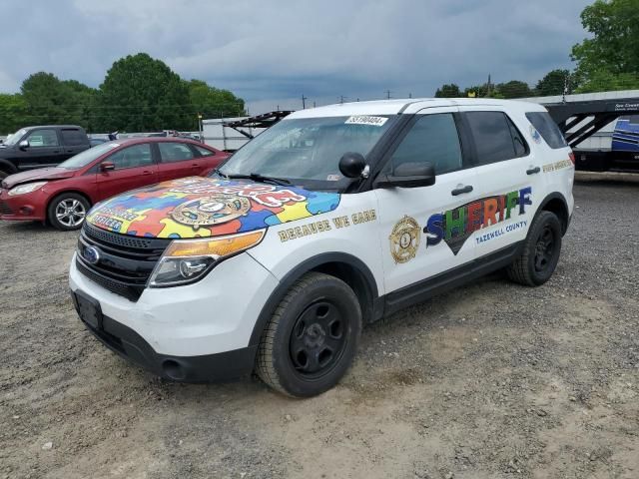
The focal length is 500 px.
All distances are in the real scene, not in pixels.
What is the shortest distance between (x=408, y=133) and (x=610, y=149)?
10087mm

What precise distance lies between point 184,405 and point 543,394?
7.32ft

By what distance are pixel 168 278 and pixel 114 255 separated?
0.45m

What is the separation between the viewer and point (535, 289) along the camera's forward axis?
4.91 metres

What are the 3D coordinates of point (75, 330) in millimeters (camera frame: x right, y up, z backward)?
(-2029, -759, -4164)

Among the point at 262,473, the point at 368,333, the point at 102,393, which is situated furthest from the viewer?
the point at 368,333

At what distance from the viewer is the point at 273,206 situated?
2.86 m

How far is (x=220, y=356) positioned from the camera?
8.65ft

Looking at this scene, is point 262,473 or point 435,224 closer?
point 262,473

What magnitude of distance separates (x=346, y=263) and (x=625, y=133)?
10.7 meters

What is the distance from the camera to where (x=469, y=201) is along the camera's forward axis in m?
3.87

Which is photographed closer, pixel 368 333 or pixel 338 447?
pixel 338 447

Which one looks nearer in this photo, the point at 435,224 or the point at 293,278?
the point at 293,278

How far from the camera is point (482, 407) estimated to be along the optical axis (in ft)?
9.85

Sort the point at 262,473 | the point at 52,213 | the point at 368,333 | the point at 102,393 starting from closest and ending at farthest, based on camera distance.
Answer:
the point at 262,473
the point at 102,393
the point at 368,333
the point at 52,213

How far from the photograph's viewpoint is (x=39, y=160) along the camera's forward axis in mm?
11594

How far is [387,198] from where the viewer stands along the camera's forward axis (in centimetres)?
328

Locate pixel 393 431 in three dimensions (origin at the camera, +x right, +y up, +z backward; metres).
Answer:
(0.41, -1.07, -2.79)

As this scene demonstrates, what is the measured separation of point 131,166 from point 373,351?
6.43 m

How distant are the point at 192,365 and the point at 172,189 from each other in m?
1.29

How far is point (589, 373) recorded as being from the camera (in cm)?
336

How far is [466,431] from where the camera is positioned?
2785 millimetres

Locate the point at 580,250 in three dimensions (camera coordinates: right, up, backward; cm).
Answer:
(325, -14, -623)
